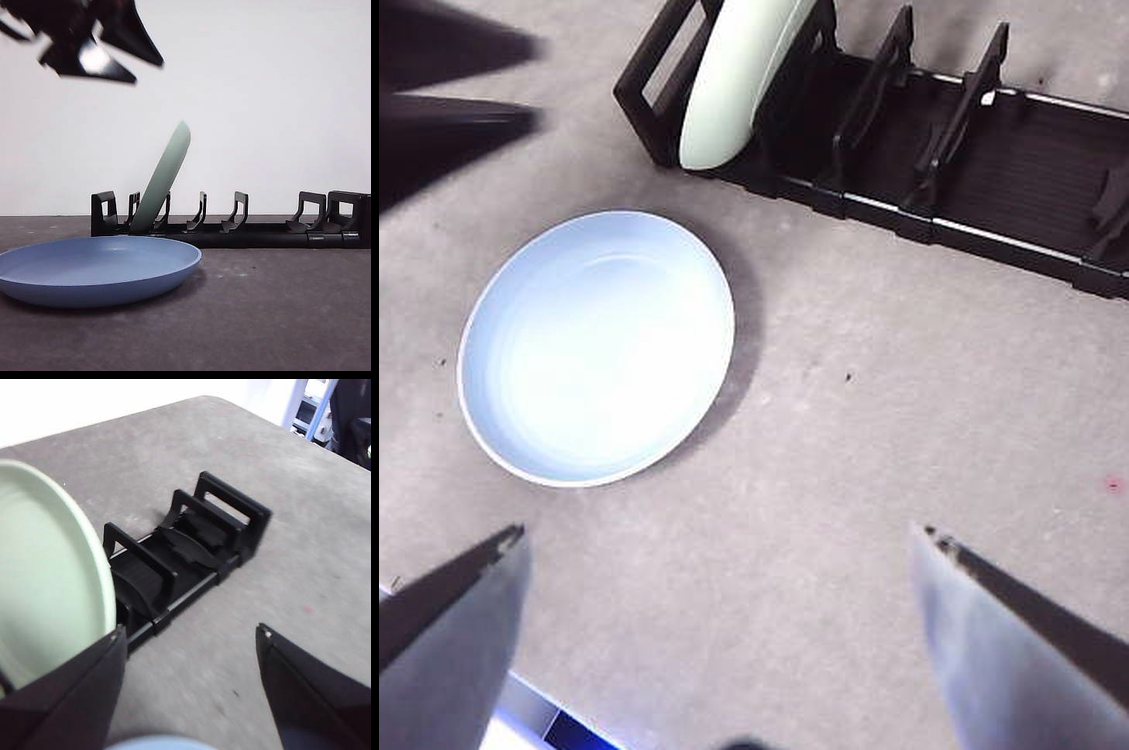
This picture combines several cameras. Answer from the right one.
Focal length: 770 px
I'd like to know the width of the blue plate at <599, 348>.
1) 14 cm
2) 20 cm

2) 20 cm

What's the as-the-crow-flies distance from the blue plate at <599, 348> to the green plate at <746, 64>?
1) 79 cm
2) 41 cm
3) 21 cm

3) 21 cm

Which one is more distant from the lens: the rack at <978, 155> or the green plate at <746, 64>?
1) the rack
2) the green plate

1) the rack

